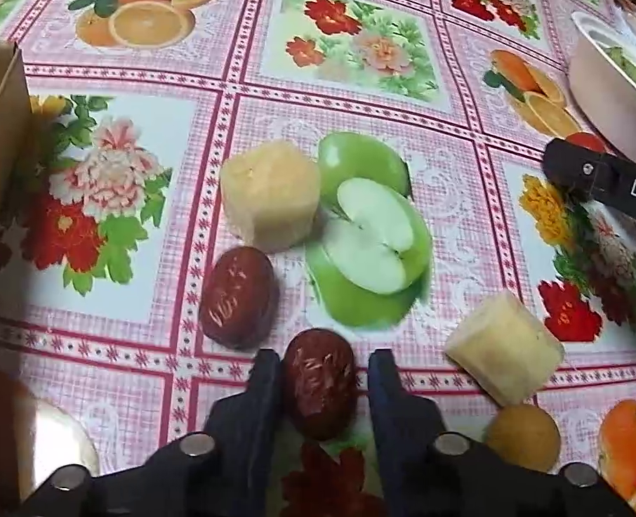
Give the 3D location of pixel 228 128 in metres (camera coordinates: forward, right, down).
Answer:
(0.168, -0.037, -0.053)

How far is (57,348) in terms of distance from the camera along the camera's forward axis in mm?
113

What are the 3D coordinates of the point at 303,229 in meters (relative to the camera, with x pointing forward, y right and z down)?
(0.143, -0.005, -0.010)

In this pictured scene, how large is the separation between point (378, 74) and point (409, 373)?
0.148 m

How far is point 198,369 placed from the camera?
0.404 feet

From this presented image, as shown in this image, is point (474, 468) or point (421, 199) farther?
point (421, 199)

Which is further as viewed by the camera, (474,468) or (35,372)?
(35,372)

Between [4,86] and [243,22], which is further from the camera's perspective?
[243,22]

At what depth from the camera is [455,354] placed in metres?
0.133

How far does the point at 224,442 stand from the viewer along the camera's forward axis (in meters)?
0.084

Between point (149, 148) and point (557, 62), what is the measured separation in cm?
31.1

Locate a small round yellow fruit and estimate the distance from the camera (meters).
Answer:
[523, 436], 0.116 meters

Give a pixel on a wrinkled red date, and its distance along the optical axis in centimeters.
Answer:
[318, 388], 11.4 centimeters

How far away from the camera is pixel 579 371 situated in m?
0.155

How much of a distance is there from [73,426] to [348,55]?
205 mm

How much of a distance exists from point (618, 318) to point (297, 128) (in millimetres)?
179

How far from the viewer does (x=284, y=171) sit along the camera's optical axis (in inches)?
5.22

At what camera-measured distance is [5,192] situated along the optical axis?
0.424 ft

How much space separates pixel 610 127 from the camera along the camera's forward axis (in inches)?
8.96
